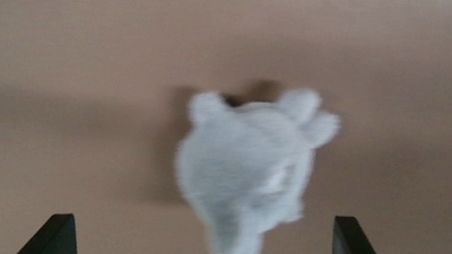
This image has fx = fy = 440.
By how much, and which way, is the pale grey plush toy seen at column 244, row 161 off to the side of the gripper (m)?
Estimate: 0.018 m right.
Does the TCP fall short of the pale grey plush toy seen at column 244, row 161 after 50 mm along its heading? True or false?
true
